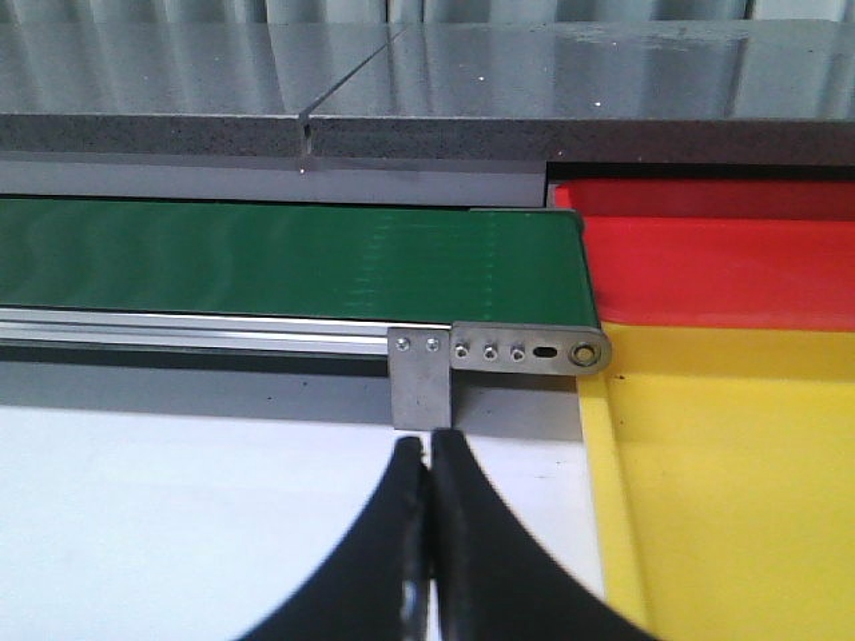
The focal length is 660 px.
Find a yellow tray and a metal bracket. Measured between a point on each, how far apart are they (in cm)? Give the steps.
Yellow tray: pixel (719, 430), depth ≈ 36.1 cm
Metal bracket: pixel (420, 367), depth ≈ 35.0 cm
Difference across the image ≈ 16.7 cm
Depth difference = 36.1 - 35.0 = 1.1 cm
Straight-line distance = √(difference across the image² + depth difference²) = √(16.7² + 1.1²) = 16.7 cm
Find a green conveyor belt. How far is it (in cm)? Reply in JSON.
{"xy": [307, 261], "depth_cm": 40.4}
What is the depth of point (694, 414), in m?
0.373
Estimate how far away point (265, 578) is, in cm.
29.3
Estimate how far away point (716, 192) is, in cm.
59.4
